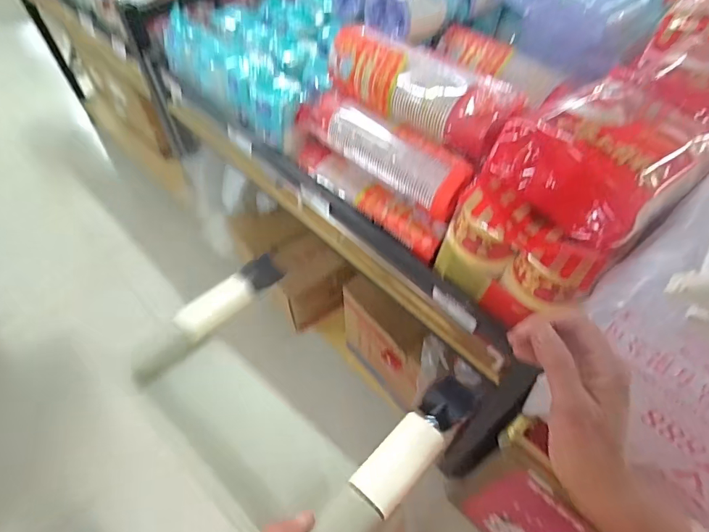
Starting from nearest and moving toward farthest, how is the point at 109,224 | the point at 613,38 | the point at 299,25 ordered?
the point at 613,38 < the point at 299,25 < the point at 109,224

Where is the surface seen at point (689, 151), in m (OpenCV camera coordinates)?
(0.496, -0.170, 0.655)

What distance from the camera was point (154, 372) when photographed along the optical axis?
39.7cm

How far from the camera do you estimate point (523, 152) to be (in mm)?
674

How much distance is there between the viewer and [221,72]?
1036mm

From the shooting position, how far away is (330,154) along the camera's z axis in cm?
95.8

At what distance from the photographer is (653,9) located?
1001 mm

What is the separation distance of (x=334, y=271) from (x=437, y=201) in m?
0.615

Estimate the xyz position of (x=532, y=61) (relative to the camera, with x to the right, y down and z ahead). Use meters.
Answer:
(0.452, -0.518, 1.124)

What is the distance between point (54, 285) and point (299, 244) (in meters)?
1.071

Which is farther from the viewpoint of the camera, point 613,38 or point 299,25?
point 299,25

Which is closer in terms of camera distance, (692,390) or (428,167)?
(692,390)

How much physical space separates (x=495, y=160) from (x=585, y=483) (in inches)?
19.95

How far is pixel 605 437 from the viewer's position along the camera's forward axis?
275 millimetres

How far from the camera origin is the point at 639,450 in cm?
52.7

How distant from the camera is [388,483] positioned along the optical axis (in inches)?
12.50

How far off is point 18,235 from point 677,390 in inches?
94.99

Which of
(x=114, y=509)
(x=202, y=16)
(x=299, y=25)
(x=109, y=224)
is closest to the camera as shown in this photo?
(x=299, y=25)

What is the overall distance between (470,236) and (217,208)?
100.2 centimetres

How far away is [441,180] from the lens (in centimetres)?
78.0

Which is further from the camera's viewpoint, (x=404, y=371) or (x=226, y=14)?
(x=226, y=14)

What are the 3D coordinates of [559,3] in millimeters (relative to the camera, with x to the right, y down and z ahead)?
(464, -595, 1002)

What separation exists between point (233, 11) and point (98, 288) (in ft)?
3.649
